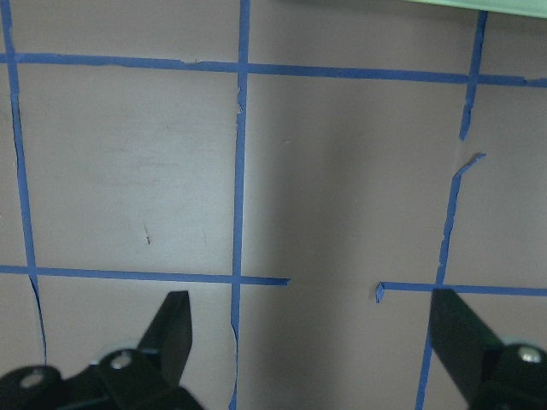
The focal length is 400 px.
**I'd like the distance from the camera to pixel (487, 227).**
Approximately 0.454 m.

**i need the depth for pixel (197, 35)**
Approximately 0.402 m.

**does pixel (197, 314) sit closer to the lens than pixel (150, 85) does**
No.

